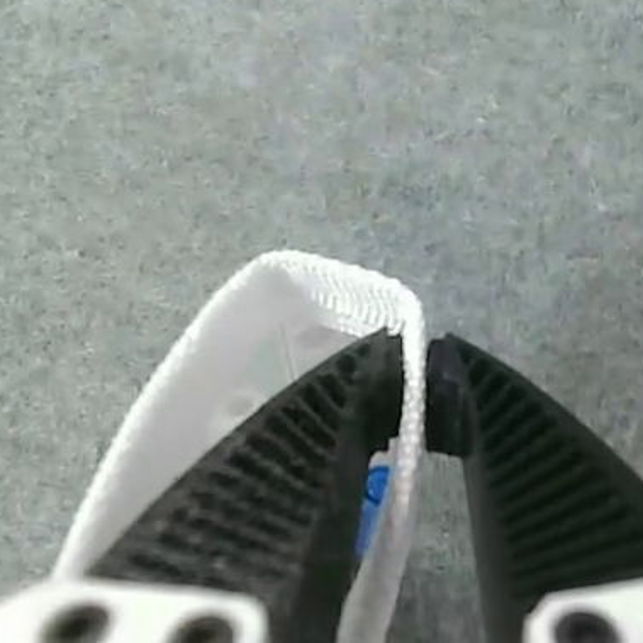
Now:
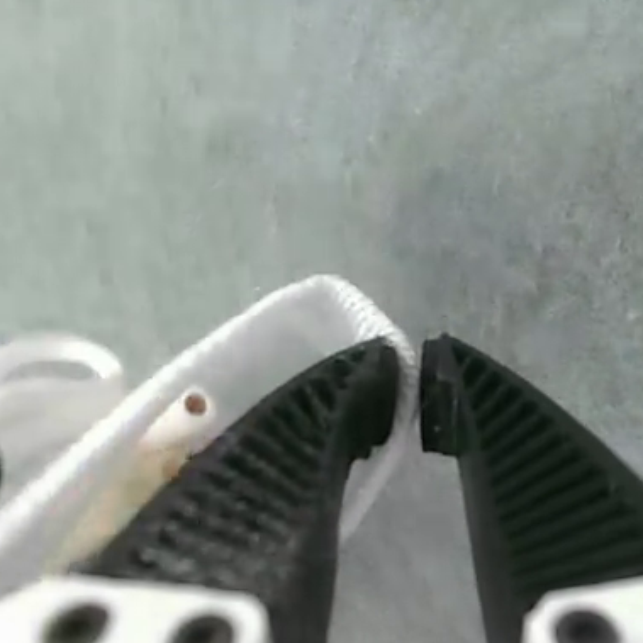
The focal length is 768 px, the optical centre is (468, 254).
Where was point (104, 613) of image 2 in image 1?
on the gripper
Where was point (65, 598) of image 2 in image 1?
on the gripper
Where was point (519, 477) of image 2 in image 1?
on the gripper
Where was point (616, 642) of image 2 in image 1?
on the gripper
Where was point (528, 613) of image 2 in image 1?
on the gripper
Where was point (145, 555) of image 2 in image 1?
on the gripper
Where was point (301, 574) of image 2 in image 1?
on the gripper
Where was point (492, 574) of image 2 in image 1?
on the gripper
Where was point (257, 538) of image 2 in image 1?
on the gripper
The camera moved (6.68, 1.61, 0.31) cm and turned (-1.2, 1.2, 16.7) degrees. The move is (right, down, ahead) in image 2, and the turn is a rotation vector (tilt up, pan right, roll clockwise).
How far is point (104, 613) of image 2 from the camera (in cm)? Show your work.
In image 1: it moves with the camera, so can't triangulate
Depth by eye ≈ 7.2 cm
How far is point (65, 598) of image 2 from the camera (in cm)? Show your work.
In image 1: it moves with the camera, so can't triangulate
Depth by eye ≈ 7.2 cm
